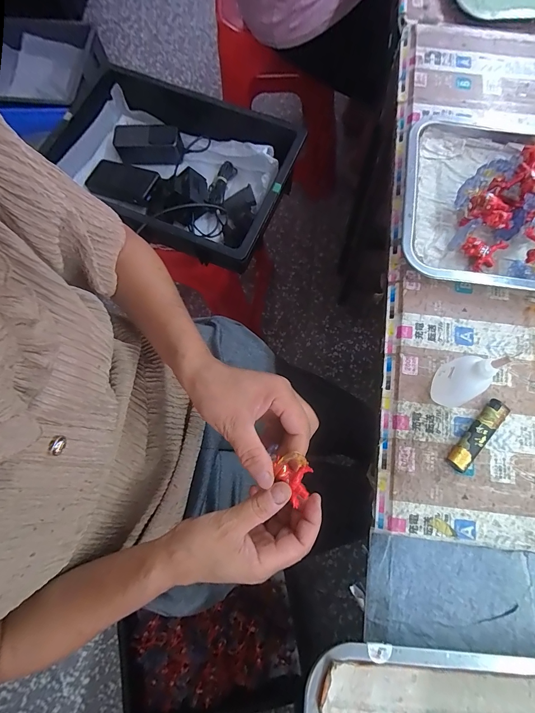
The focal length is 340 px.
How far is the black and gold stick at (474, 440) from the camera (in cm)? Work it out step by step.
Endpoints: (501, 402), (453, 468)
Real size: about 7.8 cm
Apparent size = sqrt((501 - 453)^2 + (468 - 402)^2) = 82 px
Distance from the camera = focal length * real size / apparent size = 340 * 7.8 / 82 = 32.3 cm
